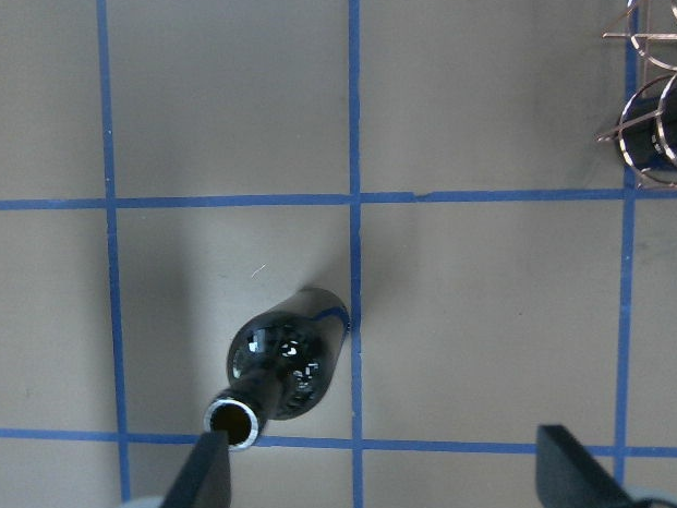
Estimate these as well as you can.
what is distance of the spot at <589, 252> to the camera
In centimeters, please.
45.1 centimeters.

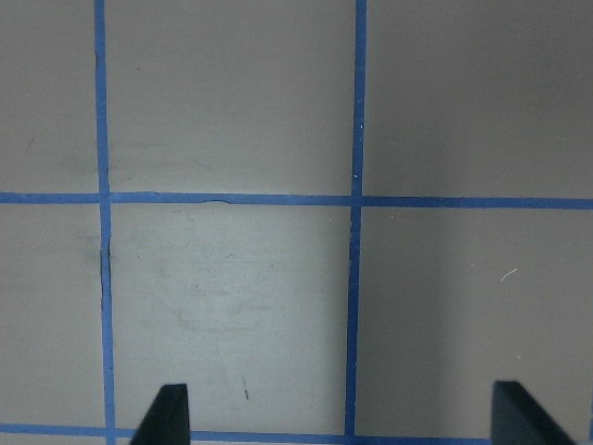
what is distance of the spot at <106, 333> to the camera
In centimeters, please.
49.3 centimeters.

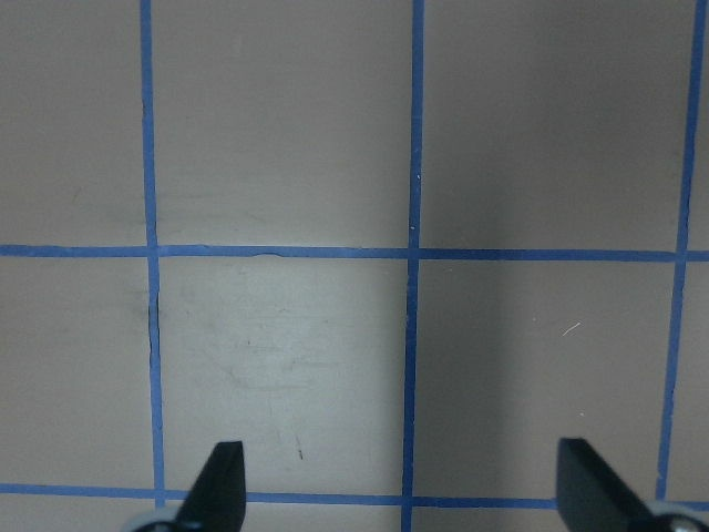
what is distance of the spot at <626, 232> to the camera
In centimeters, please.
45.9 centimeters.

